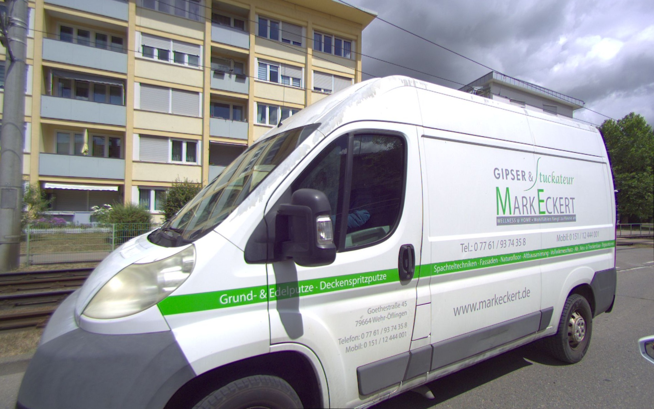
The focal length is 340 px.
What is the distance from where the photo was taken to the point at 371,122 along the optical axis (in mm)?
3247

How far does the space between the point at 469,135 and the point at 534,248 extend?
1231mm

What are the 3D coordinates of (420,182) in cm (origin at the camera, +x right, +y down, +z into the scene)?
(77, -20, 286)

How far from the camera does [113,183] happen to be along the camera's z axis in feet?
55.5

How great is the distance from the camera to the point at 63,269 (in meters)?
8.47

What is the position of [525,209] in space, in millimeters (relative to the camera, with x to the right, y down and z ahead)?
(1695, 20, 2902)

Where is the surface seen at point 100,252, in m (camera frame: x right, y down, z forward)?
(-7.63, 1.44, 11.17)

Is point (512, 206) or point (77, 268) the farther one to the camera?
point (77, 268)

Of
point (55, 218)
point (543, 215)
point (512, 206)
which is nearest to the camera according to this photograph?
point (512, 206)

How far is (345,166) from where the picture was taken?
13.8ft

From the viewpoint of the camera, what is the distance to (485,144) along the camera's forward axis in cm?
269

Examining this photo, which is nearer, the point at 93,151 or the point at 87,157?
the point at 87,157

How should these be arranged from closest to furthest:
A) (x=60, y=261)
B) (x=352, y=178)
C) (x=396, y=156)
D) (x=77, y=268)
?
1. (x=396, y=156)
2. (x=352, y=178)
3. (x=77, y=268)
4. (x=60, y=261)

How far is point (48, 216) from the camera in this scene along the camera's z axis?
14.2 meters

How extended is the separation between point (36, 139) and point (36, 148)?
0.38 meters

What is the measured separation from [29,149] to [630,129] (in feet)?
175

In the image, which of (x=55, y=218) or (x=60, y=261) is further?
(x=55, y=218)

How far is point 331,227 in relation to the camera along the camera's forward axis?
2078mm

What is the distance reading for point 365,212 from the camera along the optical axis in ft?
6.88

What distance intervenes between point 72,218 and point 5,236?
652 cm

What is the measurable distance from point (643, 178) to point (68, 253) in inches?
1943

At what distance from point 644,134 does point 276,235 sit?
168ft

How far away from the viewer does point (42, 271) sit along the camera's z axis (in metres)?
8.14
